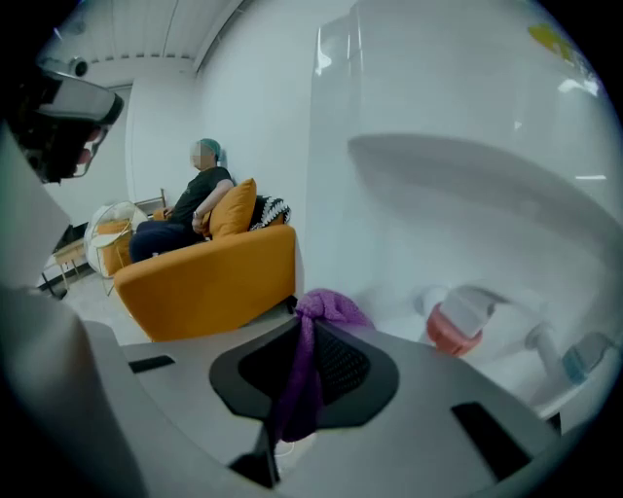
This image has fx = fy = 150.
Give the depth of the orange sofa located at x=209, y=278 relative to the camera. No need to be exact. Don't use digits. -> forty-three centimetres
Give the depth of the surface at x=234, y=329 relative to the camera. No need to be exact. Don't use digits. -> fifty-five centimetres
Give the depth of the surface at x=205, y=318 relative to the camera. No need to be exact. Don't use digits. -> forty-five centimetres
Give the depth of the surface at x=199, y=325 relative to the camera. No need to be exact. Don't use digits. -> forty-three centimetres
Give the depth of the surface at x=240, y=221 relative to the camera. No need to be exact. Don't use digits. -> fifty-eight centimetres
